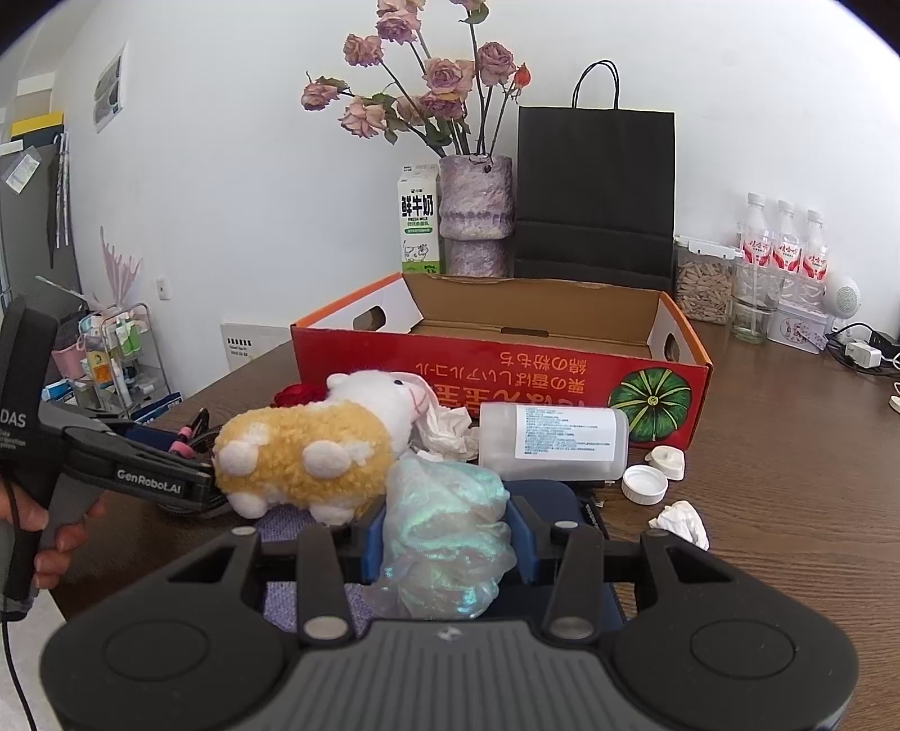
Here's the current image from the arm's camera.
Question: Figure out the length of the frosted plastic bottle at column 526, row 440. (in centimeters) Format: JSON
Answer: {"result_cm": 8.3}

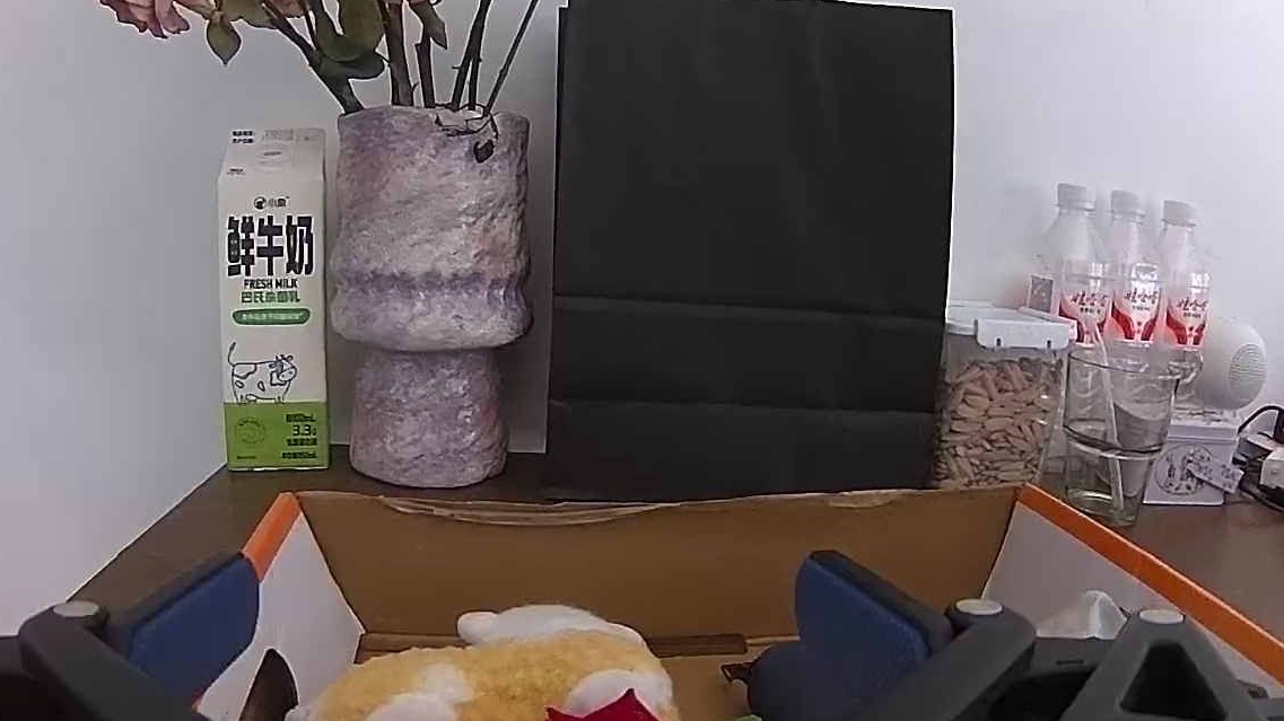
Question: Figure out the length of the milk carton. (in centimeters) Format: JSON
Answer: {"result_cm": 23.2}

